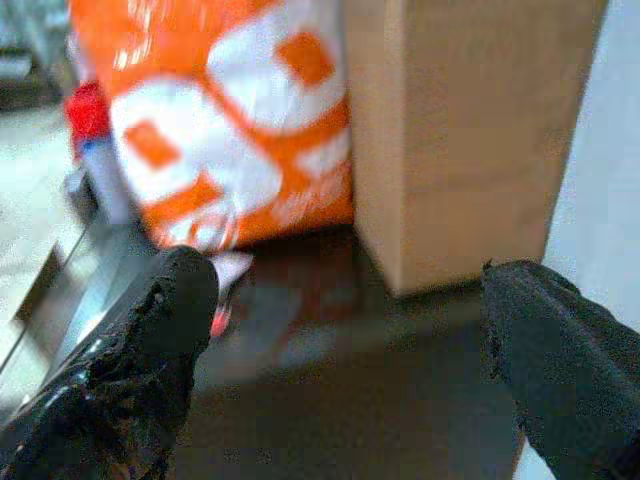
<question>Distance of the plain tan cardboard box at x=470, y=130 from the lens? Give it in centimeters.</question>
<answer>roughly 34.2 centimetres</answer>
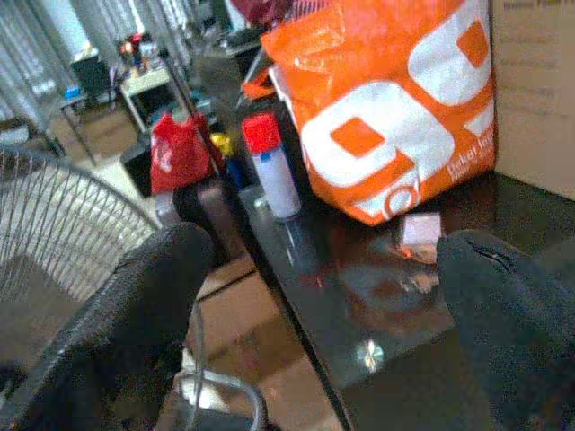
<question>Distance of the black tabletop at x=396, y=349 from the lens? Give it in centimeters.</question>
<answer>roughly 39.7 centimetres</answer>
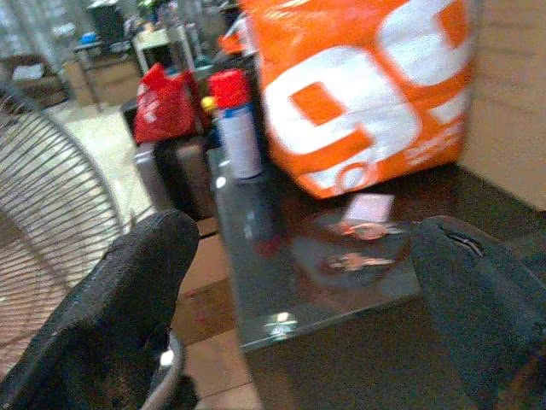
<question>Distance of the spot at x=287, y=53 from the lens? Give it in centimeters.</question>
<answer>roughly 45.1 centimetres</answer>
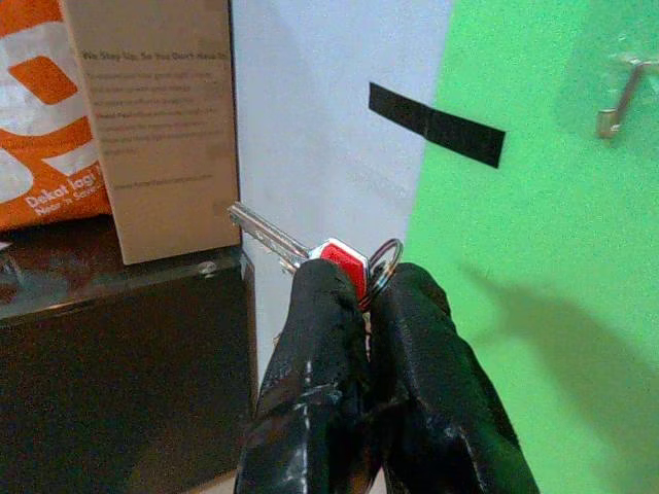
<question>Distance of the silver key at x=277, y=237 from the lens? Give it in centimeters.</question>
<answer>roughly 11.7 centimetres</answer>
